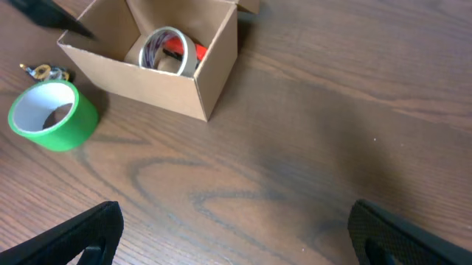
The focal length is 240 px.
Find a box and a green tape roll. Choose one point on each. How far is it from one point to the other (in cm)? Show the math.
Box: at (122, 20), depth ≈ 37.9 cm
Green tape roll: at (54, 93), depth ≈ 34.3 cm
Gap in the image plane ≈ 14.5 cm
Depth gap = 37.9 − 34.3 = 3.6 cm
Straight-line distance = √(gap in the image plane² + depth gap²) = √(14.5² + 3.6²) = 14.9 cm
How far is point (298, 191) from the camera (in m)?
0.30
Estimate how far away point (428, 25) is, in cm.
42.5
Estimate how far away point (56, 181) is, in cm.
31.7
